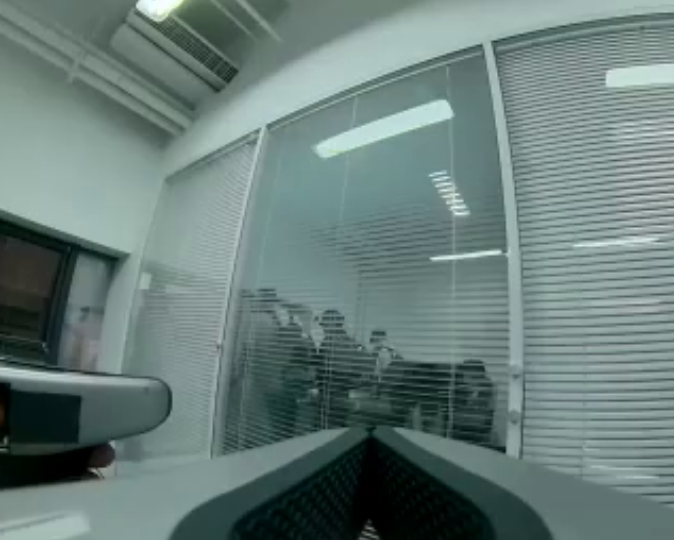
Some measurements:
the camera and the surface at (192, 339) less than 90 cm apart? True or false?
False
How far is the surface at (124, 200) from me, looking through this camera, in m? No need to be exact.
Looks like 2.29 m.
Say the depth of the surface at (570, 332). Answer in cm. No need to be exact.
The surface at (570, 332) sits about 59 cm away.
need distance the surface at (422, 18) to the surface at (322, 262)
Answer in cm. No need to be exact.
About 114 cm apart.
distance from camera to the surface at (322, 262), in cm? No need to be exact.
The surface at (322, 262) sits about 109 cm away.
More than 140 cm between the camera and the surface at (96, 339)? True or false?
True
